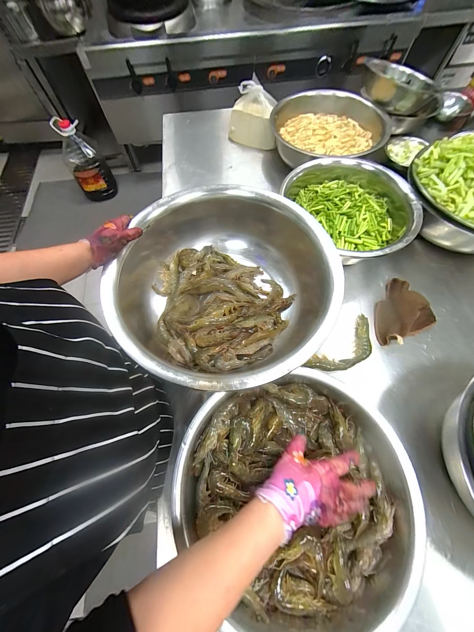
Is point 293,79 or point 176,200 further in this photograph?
point 293,79

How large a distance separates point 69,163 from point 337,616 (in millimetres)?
2361

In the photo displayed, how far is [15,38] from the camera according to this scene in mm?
1360

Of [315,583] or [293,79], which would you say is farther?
[293,79]

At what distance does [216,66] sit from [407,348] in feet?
6.06

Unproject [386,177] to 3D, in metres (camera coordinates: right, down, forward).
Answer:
(0.393, -0.365, 0.625)

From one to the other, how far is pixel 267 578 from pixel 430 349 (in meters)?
0.57

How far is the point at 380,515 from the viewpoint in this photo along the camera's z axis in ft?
1.18

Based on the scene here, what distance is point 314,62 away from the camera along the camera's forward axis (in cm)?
139.8

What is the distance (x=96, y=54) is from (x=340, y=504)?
220.0cm

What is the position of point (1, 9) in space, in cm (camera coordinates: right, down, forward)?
(-135.7, -175.1, 128.1)

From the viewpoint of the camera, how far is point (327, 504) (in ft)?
1.02

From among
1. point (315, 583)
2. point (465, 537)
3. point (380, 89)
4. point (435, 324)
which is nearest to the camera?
point (315, 583)

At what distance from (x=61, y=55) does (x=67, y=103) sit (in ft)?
1.01

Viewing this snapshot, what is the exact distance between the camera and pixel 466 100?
876 mm

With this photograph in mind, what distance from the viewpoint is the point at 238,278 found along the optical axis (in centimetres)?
61.5

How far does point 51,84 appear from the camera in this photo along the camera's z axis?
1500 mm

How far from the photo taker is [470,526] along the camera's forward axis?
42.3cm

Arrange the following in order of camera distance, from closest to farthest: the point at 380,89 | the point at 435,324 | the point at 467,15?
the point at 435,324, the point at 380,89, the point at 467,15

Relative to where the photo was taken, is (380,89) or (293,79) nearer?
(380,89)

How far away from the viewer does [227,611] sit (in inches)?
9.01

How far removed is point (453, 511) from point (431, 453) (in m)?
0.10

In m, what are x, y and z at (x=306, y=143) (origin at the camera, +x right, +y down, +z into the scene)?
(0.227, -0.577, 0.783)
